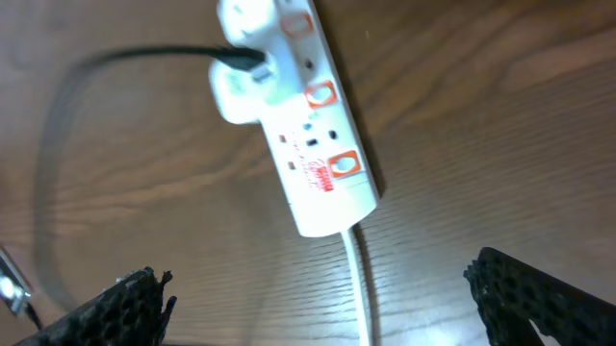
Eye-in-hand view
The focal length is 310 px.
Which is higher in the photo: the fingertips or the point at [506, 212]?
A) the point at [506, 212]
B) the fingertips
A
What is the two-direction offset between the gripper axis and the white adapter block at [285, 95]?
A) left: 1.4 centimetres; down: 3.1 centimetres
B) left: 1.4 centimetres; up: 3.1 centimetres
B
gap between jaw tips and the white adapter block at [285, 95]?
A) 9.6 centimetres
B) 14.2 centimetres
B
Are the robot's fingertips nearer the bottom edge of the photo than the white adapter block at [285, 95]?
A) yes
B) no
A
